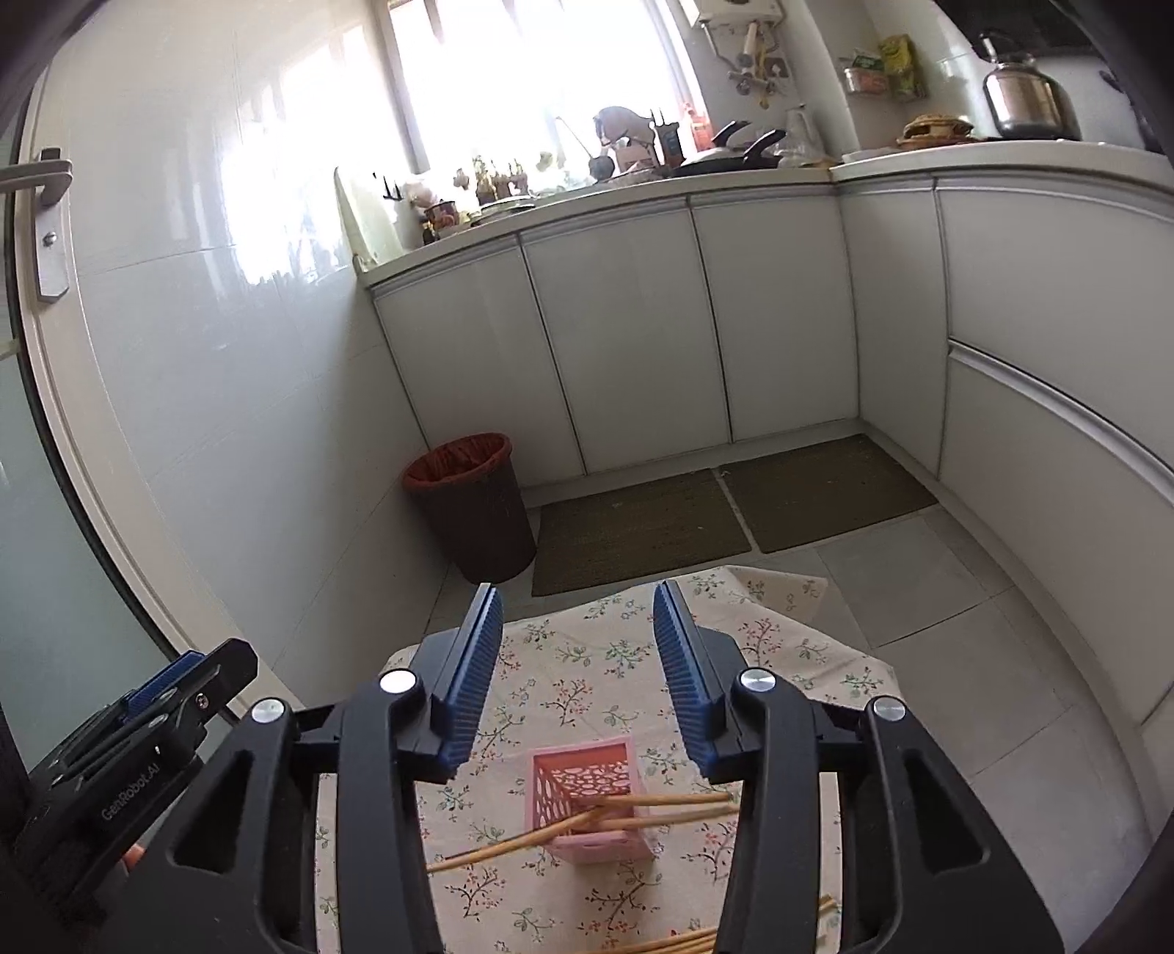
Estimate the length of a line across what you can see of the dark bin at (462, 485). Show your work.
Physical size ≈ 22.2 cm
Edges: (428, 522), (522, 500)
Size in the image = sqrt((522 - 428)^2 + (522 - 500)^2) = 97 px
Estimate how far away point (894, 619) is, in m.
0.65
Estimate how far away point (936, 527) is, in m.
0.78
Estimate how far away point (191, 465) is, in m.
0.44
